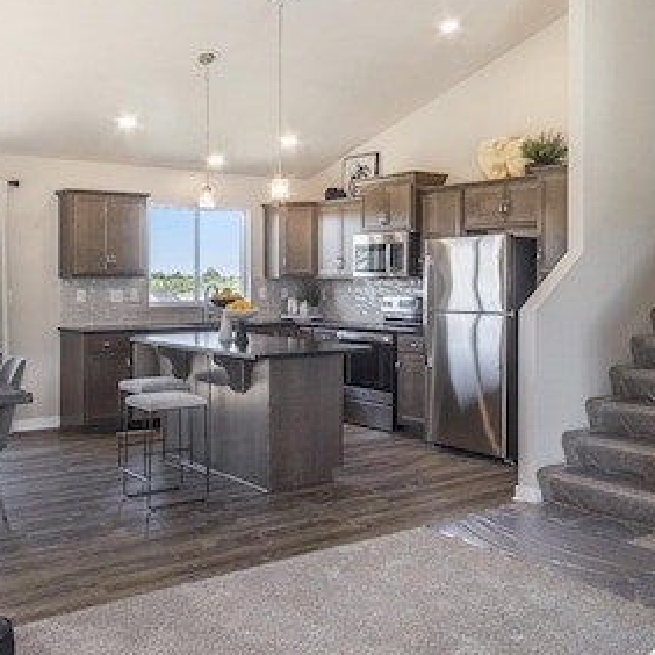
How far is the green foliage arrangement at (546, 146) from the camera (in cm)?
645.7
